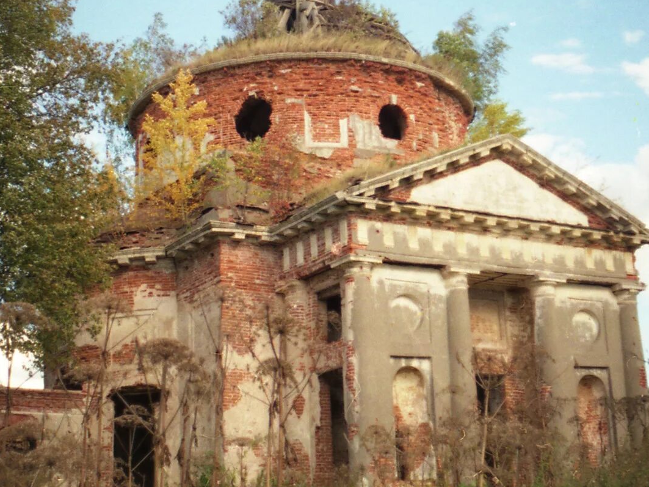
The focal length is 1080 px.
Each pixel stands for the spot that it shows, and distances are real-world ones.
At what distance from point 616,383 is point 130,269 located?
979 centimetres

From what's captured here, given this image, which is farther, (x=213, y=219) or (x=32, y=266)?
(x=213, y=219)

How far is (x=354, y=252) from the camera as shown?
18.9 meters

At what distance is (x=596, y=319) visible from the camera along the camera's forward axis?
2156 cm

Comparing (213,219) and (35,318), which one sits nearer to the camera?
(35,318)

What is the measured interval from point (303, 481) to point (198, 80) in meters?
10.3

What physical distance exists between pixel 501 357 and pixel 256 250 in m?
5.08

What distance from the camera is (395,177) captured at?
19.3 metres

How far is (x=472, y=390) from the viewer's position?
1939cm

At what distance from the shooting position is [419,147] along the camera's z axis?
2361 centimetres

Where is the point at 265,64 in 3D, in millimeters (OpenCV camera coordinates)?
(-1283, -3884, 23350)

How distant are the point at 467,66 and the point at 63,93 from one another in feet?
49.5

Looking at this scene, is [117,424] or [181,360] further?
[117,424]

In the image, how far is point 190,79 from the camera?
2365 centimetres

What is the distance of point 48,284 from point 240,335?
3.95m

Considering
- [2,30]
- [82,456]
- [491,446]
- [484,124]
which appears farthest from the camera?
[484,124]

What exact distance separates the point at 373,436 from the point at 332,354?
9.78 feet

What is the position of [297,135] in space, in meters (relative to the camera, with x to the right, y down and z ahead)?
(-0.58, -2.26, 22.68)

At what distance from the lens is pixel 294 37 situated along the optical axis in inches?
936

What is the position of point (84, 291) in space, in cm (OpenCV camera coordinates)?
(-426, 86, 1908)

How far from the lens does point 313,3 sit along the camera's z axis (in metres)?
26.8

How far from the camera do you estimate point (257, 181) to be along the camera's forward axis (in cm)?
2146

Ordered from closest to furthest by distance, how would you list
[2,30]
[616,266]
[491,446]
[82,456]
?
[82,456], [491,446], [2,30], [616,266]
